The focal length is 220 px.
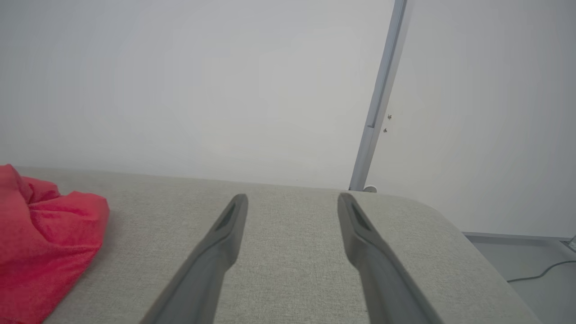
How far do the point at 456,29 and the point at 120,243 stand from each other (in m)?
0.788

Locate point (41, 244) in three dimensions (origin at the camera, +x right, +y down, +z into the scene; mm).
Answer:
(-224, 76, 193)

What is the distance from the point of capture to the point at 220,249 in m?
0.082

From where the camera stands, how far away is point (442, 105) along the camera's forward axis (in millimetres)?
607

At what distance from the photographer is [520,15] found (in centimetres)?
51.1

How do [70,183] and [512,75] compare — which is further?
[512,75]

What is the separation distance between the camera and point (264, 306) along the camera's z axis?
223 mm

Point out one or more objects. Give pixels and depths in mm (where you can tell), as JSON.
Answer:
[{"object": "cable", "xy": [533, 277]}, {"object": "garment", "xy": [41, 234], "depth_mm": 200}]

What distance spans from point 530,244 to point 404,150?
0.768 m

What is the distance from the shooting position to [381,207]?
424 mm

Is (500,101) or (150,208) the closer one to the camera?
(150,208)

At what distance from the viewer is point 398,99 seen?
23.41 inches

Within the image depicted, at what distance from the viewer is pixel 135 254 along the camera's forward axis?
26.0 centimetres

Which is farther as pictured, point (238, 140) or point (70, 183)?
point (238, 140)

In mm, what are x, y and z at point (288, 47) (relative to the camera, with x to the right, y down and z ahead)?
(3, -254, 494)

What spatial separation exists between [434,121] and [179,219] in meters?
0.678

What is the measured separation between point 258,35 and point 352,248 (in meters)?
0.510

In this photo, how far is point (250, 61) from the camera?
0.503 m
